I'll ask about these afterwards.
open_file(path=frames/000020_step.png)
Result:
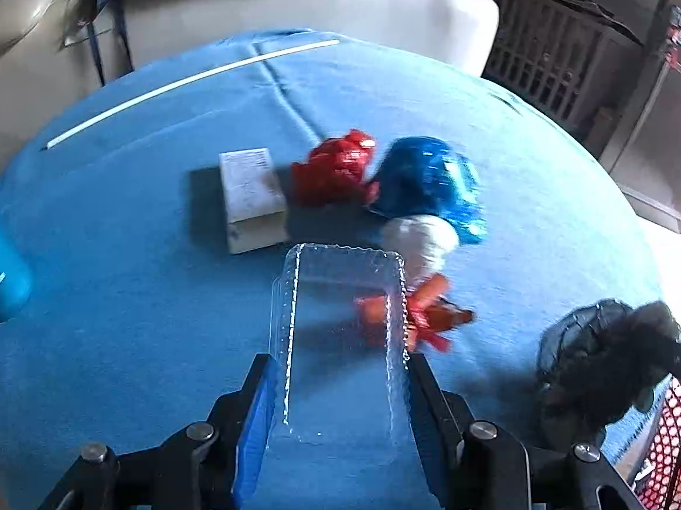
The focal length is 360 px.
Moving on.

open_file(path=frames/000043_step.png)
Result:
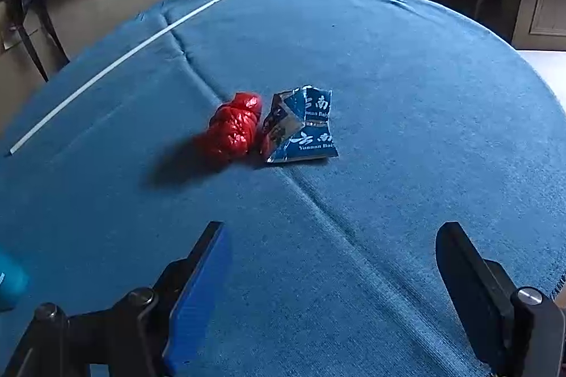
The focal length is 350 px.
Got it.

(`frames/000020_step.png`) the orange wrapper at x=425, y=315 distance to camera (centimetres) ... 21.9
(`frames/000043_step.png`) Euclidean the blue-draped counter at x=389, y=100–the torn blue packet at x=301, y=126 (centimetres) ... 11.9
